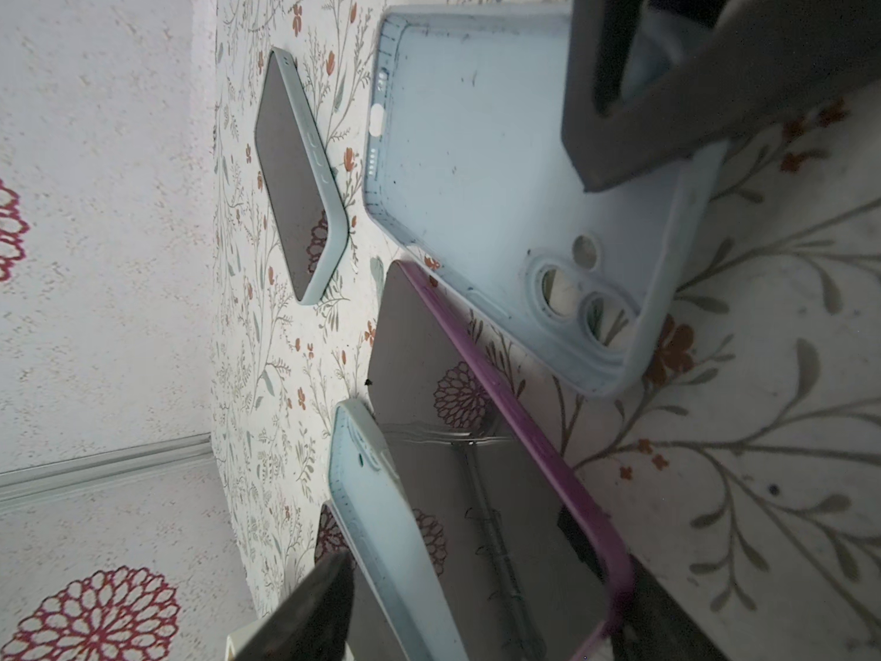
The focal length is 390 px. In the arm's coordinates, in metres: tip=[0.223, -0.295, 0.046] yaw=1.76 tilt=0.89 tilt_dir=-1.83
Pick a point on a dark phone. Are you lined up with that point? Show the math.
Dark phone: pixel (465, 457)
Going straight down, the gripper lands at: (554, 527)
Error right in the image ≈ -0.041 m
Error up in the image ≈ 0.008 m
Image right, in the arm's axes = (cos(yaw), sin(yaw)) = (cos(1.76), sin(1.76)) = (-0.188, 0.982)
Image up, in the arm's axes = (-sin(yaw), cos(yaw)) = (-0.982, -0.188)
Move = error right * image right + error up * image up = -0.041 * (-0.188, 0.982) + 0.008 * (-0.982, -0.188) = (0.000, -0.042) m
New position = tip + move = (0.223, -0.295) + (0.000, -0.042) = (0.223, -0.337) m
Distance to move = sqrt(0.000^2 + (-0.042)^2) = 0.042 m
Lined up (within 0.02 m)? 0.042 >= 0.02, so no
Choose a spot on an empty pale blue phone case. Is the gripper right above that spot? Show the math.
Empty pale blue phone case: pixel (527, 182)
Going straight down, the gripper lands at: (554, 527)
Error right in the image ≈ -0.015 m
Error up in the image ≈ 0.092 m
Image right, in the arm's axes = (cos(yaw), sin(yaw)) = (cos(1.76), sin(1.76)) = (-0.188, 0.982)
Image up, in the arm's axes = (-sin(yaw), cos(yaw)) = (-0.982, -0.188)
Move = error right * image right + error up * image up = -0.015 * (-0.188, 0.982) + 0.092 * (-0.982, -0.188) = (-0.088, -0.032) m
New position = tip + move = (0.223, -0.295) + (-0.088, -0.032) = (0.135, -0.327) m
Distance to move = sqrt((-0.088)^2 + (-0.032)^2) = 0.094 m
Lined up (within 0.02 m)? 0.094 >= 0.02, so no
